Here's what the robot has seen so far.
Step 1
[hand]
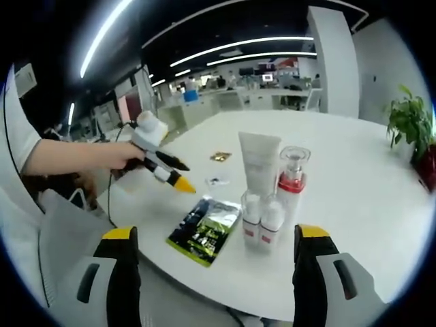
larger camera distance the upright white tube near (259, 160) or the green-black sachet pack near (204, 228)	the green-black sachet pack
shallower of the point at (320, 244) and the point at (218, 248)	the point at (320, 244)
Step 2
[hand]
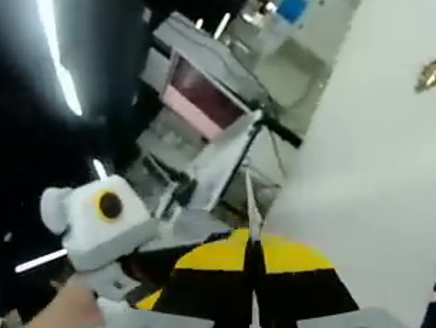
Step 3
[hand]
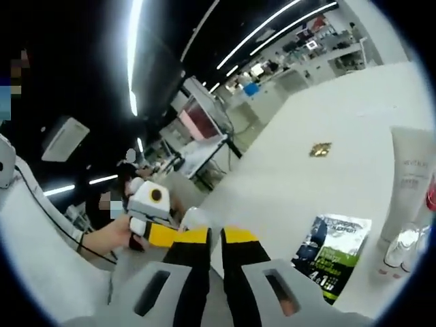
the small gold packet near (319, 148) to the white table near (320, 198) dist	18 centimeters
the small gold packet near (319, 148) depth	34 centimeters
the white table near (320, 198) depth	24 centimeters
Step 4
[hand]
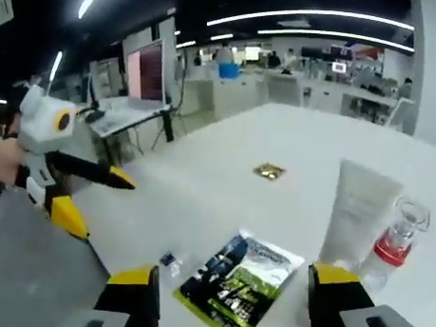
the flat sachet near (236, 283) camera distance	24 centimeters
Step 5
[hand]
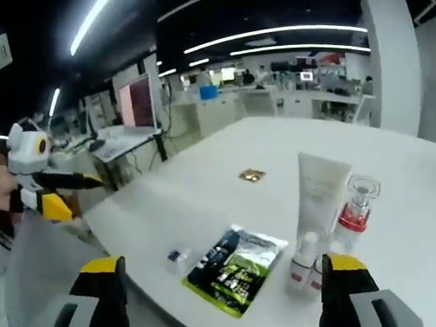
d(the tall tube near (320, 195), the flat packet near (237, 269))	18 centimeters
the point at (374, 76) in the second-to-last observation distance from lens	319 centimeters
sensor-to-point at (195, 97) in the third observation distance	58 centimeters
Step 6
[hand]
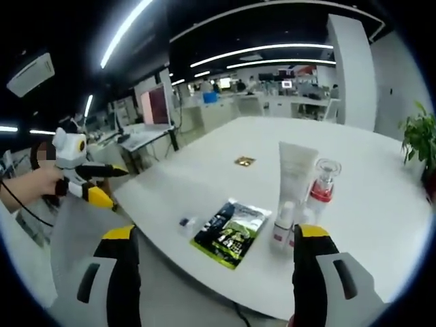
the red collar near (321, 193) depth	16 centimeters
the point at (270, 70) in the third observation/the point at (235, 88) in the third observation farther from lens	the point at (235, 88) in the third observation
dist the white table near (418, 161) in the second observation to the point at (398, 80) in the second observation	21 centimeters
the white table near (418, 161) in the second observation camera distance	30 centimeters
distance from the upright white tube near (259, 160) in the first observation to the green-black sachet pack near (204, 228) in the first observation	19 centimeters
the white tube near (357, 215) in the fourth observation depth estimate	14 centimeters
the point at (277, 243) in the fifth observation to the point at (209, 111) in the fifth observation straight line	284 centimeters
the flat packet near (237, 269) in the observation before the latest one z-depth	26 centimeters
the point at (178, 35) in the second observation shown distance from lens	448 centimeters
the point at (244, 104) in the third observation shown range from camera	324 centimeters
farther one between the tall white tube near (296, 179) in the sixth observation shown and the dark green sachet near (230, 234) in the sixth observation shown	the dark green sachet
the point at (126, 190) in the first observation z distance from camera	48 centimeters
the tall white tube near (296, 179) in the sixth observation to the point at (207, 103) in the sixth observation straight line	311 centimeters
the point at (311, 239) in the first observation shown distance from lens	7 centimeters
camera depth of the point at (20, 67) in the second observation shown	245 centimeters
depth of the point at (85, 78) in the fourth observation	116 centimeters
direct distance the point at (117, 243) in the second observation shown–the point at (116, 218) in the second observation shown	2 centimeters
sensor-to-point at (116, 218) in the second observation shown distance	24 centimeters
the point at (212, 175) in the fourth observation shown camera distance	51 centimeters
